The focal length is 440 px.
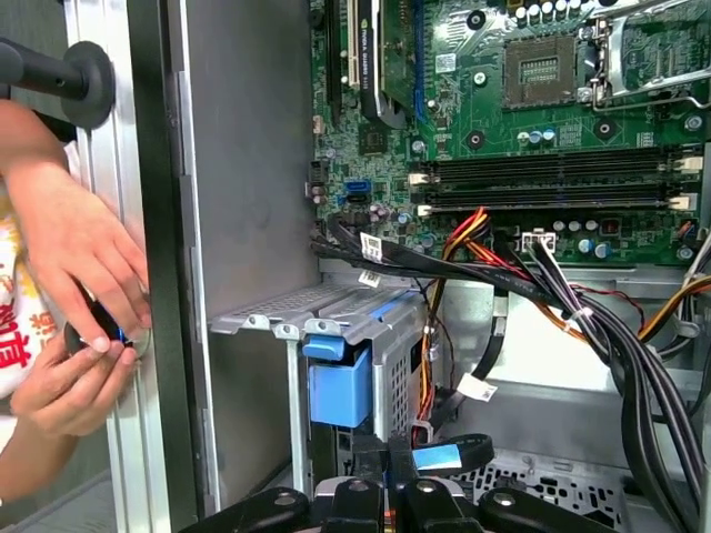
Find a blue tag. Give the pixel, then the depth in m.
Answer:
[441,458], 0.151 m

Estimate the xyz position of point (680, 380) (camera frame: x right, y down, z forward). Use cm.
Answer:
(16.4, 5.5, 21.9)

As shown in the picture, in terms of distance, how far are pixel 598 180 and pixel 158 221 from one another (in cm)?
24.5

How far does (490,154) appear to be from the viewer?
0.936ft

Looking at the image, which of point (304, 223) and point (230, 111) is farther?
point (304, 223)

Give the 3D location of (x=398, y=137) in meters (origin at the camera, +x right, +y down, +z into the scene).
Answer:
(0.031, -0.094, 0.308)

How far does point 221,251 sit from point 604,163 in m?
0.227

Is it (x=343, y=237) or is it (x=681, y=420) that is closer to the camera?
(x=681, y=420)

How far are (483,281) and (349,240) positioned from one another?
80 mm

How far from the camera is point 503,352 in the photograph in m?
0.315

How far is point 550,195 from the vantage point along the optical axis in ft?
0.878

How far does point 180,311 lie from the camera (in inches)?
7.83

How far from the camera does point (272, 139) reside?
0.289m

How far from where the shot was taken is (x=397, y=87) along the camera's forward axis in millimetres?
255

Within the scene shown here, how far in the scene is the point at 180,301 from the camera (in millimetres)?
199

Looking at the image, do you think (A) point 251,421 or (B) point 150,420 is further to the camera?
(B) point 150,420

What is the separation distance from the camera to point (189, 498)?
0.213 metres

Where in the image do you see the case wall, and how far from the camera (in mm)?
(151, 278), 202 mm

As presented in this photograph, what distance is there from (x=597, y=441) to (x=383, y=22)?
0.978ft
